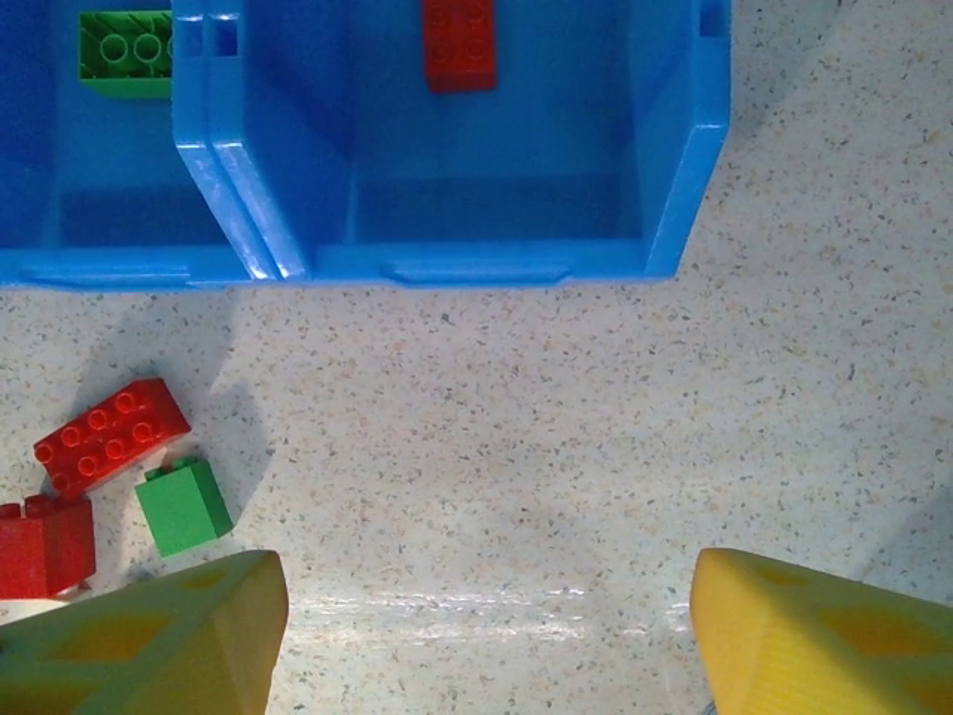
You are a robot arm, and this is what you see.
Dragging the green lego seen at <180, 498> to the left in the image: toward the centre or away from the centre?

Away from the centre

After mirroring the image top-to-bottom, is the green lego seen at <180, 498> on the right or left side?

Left

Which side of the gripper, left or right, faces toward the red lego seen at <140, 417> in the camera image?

Left

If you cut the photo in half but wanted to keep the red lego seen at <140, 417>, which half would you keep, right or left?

Left

